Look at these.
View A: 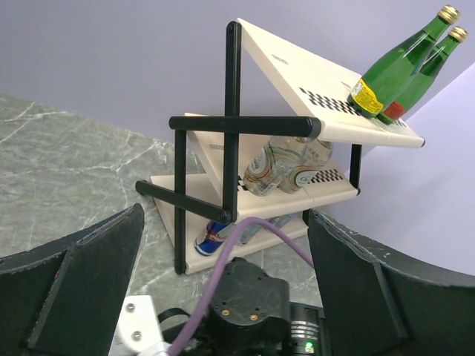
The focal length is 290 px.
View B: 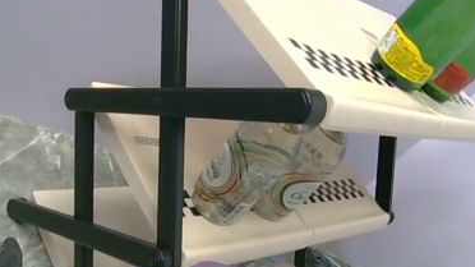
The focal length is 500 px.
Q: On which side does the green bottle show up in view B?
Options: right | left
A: right
